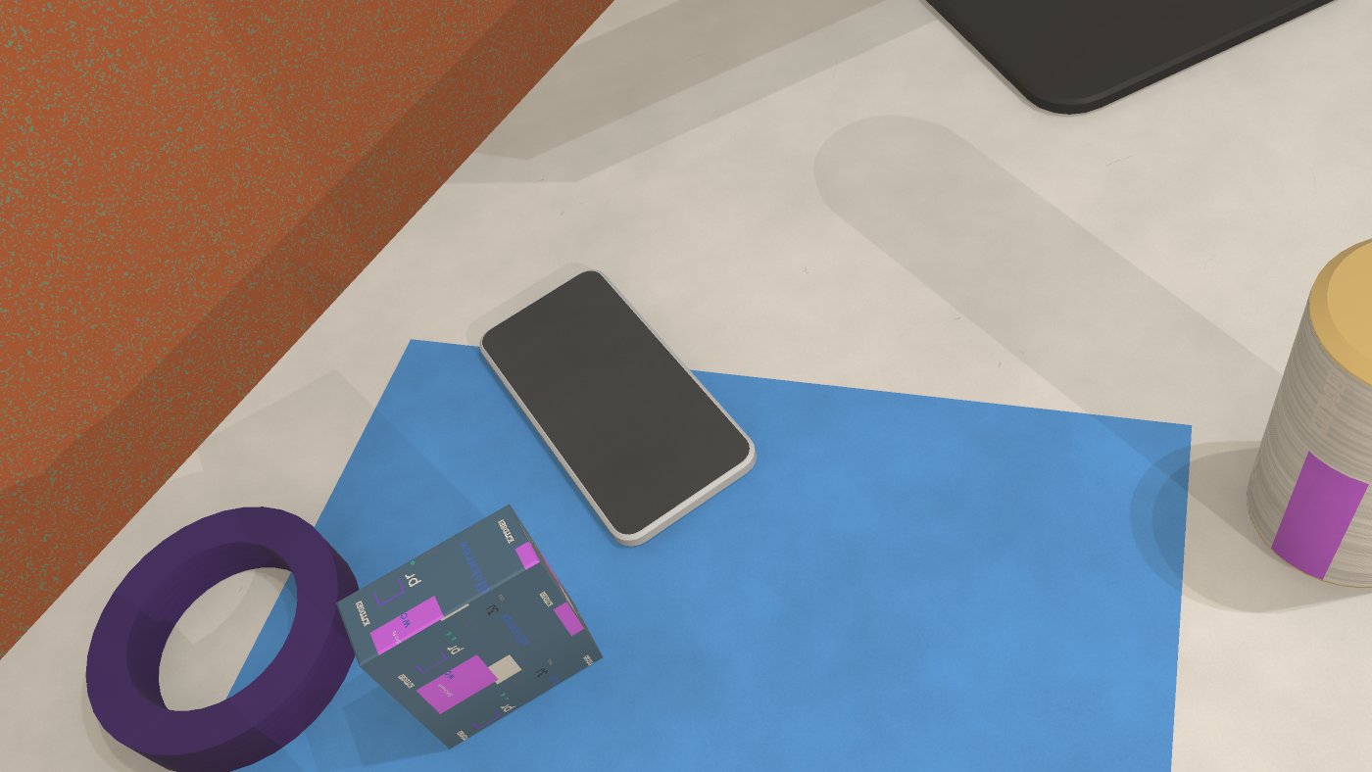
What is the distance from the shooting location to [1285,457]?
39.3 cm

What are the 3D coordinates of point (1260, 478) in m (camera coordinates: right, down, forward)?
(0.208, 0.033, 0.420)

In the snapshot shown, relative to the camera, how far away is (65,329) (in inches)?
25.69

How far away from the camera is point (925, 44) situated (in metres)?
0.644

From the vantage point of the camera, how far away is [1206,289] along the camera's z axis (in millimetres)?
509

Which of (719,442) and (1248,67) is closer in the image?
(719,442)

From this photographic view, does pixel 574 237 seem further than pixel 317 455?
Yes

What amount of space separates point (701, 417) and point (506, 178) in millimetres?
218

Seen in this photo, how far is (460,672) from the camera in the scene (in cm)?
42.3

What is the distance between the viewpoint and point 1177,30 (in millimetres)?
594

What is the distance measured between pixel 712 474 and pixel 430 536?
13.1cm

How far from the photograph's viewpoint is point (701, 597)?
1.549 ft

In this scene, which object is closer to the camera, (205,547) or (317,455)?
(205,547)

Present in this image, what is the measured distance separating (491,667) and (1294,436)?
0.290 metres

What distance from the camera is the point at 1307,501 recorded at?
393 mm

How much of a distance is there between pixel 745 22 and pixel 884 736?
0.437 metres

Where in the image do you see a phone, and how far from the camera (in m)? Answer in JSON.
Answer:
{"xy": [616, 407], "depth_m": 0.528}

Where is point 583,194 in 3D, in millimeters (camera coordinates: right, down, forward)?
(-56, -104, 631)
